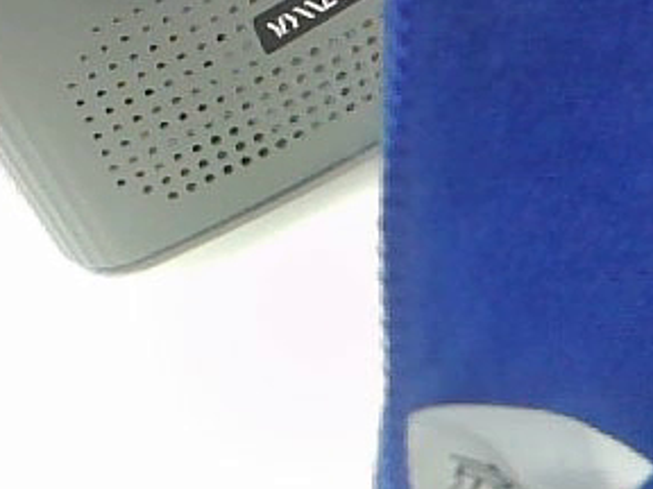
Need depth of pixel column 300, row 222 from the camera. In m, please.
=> 0.572m.
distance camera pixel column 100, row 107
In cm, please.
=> 51.1cm.
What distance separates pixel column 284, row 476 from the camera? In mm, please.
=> 469mm.
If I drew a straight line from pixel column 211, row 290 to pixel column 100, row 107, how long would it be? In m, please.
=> 0.106m.
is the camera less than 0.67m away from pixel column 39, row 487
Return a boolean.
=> True
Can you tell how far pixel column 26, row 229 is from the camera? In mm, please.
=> 627mm.
